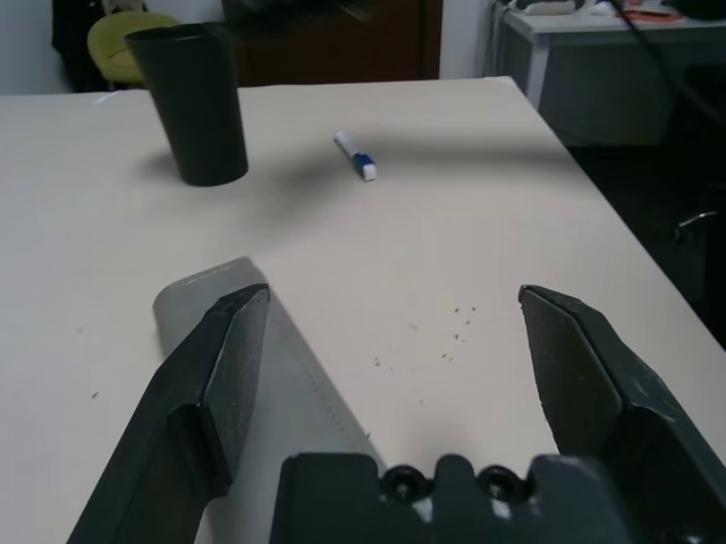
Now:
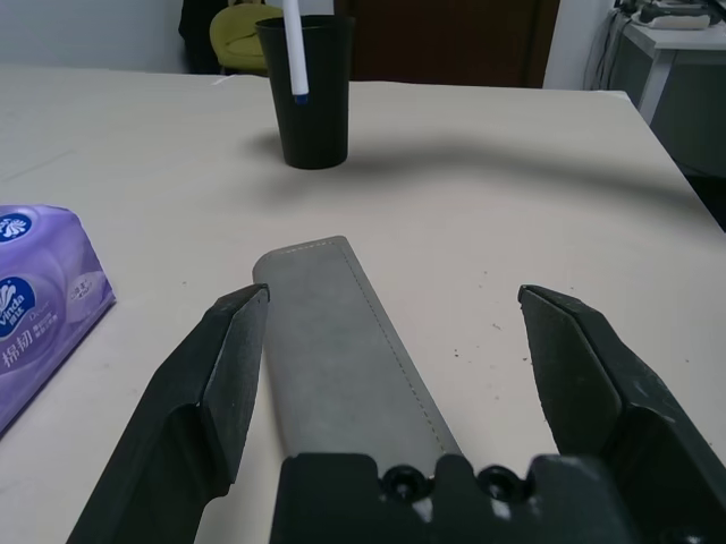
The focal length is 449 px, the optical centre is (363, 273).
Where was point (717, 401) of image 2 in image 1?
hidden
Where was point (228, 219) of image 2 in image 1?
[123, 251]
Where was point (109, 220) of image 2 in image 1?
out of view
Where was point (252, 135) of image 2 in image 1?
[144, 155]
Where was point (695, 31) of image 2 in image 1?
[564, 15]
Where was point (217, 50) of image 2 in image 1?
[99, 64]
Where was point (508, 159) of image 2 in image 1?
[410, 153]
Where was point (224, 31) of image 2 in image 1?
[104, 43]
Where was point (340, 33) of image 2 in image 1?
[220, 41]
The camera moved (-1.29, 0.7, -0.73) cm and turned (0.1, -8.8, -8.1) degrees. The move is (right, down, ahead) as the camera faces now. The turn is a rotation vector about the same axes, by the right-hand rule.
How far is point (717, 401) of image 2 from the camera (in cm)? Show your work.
Match in image 1: hidden, so can't triangulate
Depth ≈ 19.8 cm
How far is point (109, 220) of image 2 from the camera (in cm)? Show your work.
Match in image 1: out of view, so can't triangulate
Depth ≈ 35.9 cm
